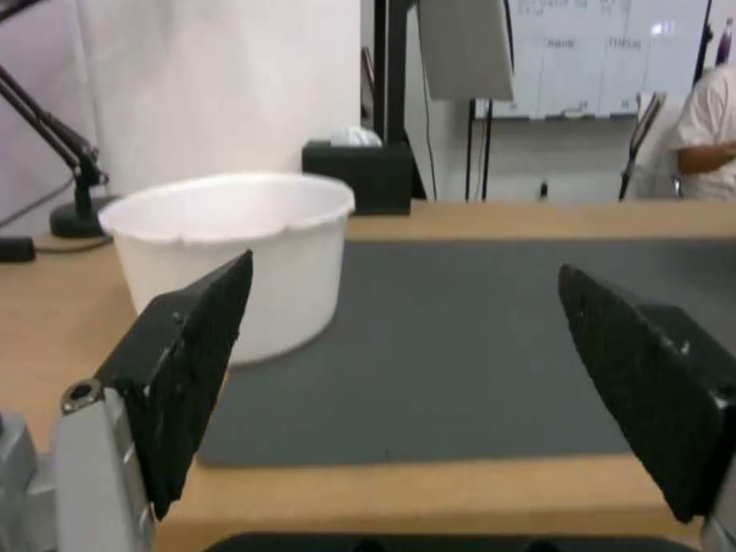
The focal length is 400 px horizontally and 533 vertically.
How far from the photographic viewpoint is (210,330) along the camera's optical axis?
0.329 feet

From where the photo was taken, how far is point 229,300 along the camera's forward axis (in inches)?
4.38

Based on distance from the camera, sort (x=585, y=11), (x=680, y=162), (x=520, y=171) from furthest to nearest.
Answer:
(x=520, y=171) → (x=585, y=11) → (x=680, y=162)

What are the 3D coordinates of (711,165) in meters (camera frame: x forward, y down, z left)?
(1.755, -0.373, -1.552)

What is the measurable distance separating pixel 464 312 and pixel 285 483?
24.4 cm

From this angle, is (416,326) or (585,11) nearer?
(416,326)

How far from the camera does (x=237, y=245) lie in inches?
11.48

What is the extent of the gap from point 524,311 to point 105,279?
1.645 ft

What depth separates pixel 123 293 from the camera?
46.4 centimetres

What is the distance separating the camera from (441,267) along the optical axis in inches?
20.83

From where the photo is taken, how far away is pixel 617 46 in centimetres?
276.4

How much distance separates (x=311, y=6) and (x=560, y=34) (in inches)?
101.69

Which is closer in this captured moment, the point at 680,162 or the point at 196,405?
the point at 196,405

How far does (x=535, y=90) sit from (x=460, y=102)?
0.526m

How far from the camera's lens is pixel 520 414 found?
29.0cm

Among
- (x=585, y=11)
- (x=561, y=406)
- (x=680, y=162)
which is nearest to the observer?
(x=561, y=406)

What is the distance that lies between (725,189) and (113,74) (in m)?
2.325

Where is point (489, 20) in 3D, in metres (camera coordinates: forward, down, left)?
(1.682, -0.820, -0.518)

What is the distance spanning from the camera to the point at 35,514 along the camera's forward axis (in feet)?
0.233

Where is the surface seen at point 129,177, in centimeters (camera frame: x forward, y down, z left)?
(83.7, -15.7, 50.4)

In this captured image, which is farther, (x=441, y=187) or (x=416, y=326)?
(x=441, y=187)

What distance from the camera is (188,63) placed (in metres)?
0.785

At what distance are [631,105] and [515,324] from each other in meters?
3.205
